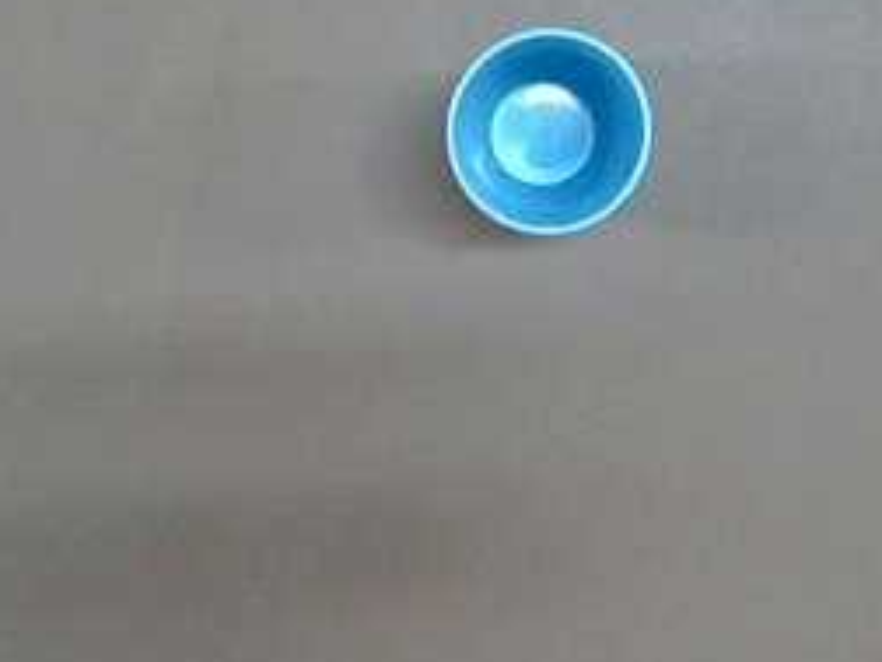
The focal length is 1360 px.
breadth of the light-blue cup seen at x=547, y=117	8.8 centimeters.
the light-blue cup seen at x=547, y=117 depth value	61.7 centimeters.
